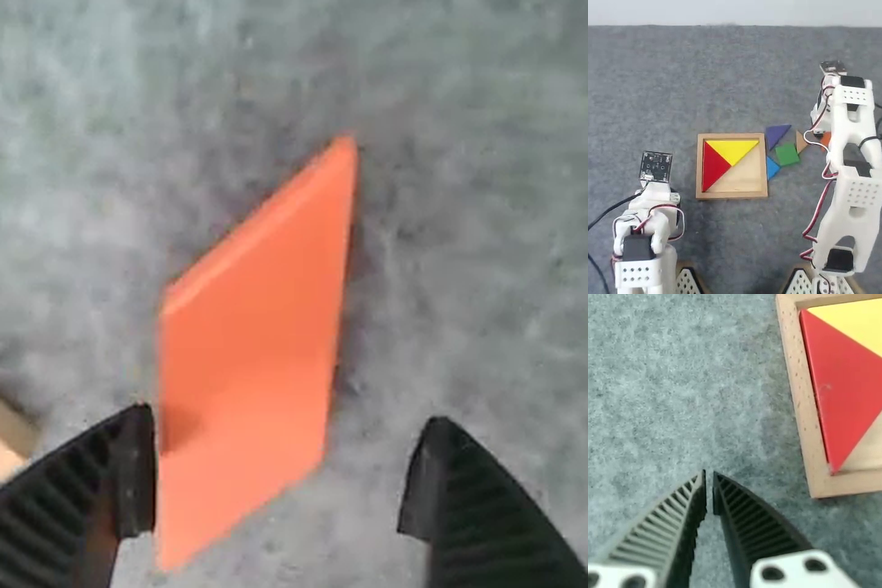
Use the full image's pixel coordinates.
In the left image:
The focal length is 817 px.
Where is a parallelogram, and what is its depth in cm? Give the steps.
Position in the image: (258, 361)
Edges: (160, 342), (336, 362)
Size in pixels = √((336 − 160)² + (362 − 342)²) = 177 px
Real size ≈ 2.6 cm
Distance = focal length × real size ÷ size in pixels = 817 × 2.6 ÷ 177 = 12.0 cm
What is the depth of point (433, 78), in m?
0.112
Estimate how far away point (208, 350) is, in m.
0.119
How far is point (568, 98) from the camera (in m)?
0.112
